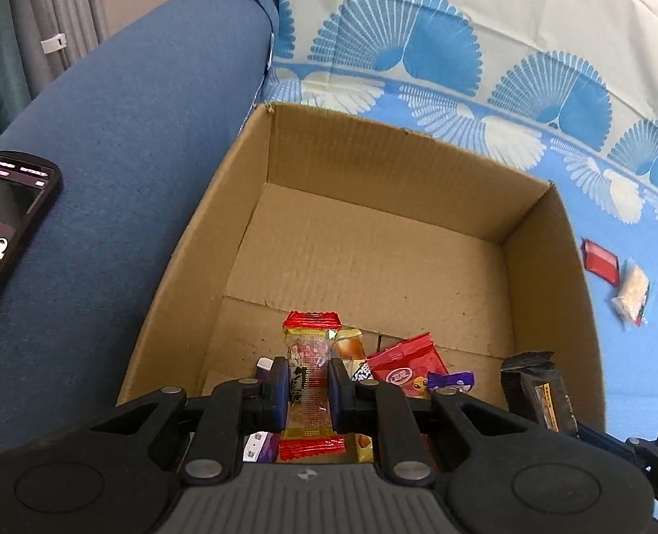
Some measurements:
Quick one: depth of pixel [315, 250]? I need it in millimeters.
326
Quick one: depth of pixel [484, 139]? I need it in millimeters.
516
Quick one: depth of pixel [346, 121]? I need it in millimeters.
284
